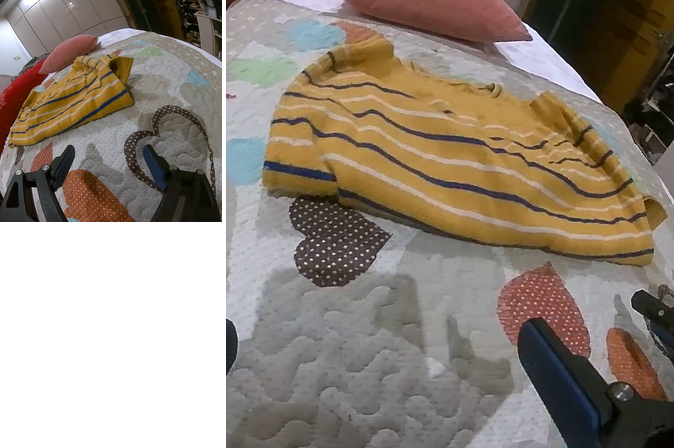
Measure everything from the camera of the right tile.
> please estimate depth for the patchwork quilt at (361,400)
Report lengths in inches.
6.1 inches.
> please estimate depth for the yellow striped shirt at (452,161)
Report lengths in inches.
10.4 inches.
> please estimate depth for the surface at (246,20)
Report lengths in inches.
15.2 inches.
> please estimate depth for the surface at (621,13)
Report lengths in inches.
93.6 inches.
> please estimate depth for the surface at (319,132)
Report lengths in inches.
8.7 inches.
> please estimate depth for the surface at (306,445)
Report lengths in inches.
5.0 inches.
